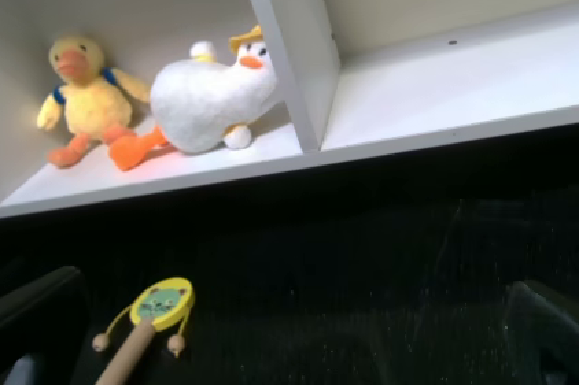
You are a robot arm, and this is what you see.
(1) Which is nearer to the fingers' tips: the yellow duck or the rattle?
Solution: the rattle
